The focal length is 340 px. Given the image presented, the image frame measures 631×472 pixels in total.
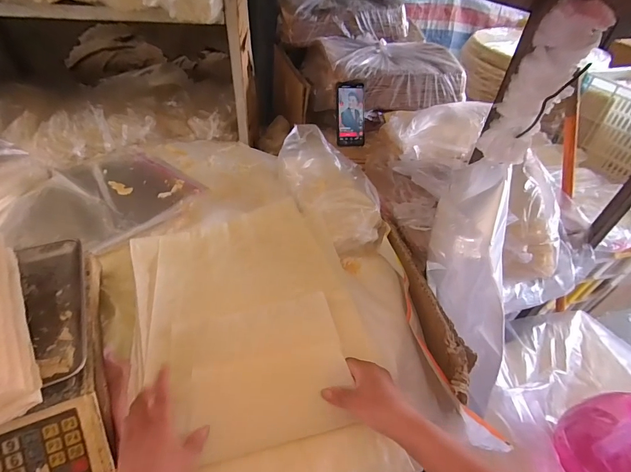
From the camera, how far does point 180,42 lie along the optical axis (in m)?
1.19

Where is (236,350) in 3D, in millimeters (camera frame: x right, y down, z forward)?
(-116, 169, 496)

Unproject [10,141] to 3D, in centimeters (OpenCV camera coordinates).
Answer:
(-74.5, -23.2, 82.4)

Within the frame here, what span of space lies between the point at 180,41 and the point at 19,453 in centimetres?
123.8

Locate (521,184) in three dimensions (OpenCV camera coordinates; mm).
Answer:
(367, -91, 599)

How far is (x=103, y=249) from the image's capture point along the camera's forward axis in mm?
622

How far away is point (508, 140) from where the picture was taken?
34.5 cm

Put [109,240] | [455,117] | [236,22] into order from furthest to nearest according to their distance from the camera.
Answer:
1. [455,117]
2. [236,22]
3. [109,240]

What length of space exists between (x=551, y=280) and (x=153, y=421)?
2.249 feet

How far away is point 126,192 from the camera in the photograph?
771mm

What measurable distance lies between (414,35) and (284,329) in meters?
1.25

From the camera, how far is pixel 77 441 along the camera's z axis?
385 millimetres

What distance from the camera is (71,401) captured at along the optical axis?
38.8cm

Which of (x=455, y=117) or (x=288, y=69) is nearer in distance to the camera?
(x=455, y=117)

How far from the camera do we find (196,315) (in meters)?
0.55

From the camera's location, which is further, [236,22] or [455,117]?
[455,117]

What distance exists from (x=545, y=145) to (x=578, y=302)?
0.61 metres

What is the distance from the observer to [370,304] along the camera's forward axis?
0.57m

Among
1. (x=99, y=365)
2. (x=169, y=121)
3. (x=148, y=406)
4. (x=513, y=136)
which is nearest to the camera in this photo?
(x=513, y=136)

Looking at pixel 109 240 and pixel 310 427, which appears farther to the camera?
pixel 109 240

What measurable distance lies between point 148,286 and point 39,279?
0.15 metres

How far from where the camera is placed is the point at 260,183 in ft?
2.63

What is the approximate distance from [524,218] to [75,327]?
0.69m
